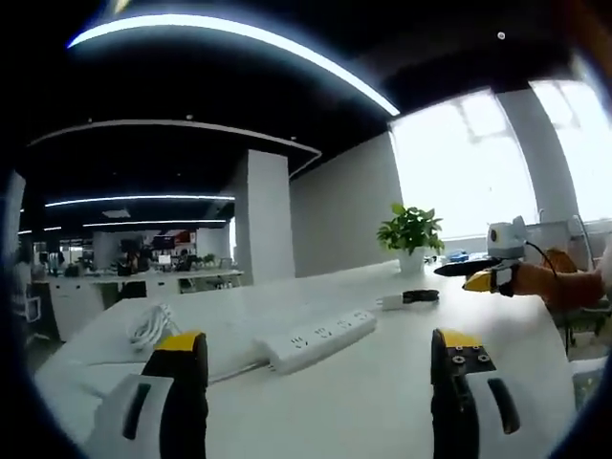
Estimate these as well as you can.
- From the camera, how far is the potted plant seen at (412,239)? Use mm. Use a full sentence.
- In camera coordinates, the potted plant seen at (412,239) has a depth of 910 mm.
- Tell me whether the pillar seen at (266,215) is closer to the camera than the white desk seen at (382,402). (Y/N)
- N
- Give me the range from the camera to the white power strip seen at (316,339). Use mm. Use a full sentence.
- The camera is separated from the white power strip seen at (316,339) by 265 mm.
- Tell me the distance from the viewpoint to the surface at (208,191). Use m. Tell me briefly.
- The depth of the surface at (208,191) is 4.173 m.
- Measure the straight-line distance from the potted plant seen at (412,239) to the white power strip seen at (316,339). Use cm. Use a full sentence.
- The potted plant seen at (412,239) and the white power strip seen at (316,339) are 81.4 cm apart.
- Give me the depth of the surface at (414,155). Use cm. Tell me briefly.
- The surface at (414,155) is at a depth of 221.2 cm.
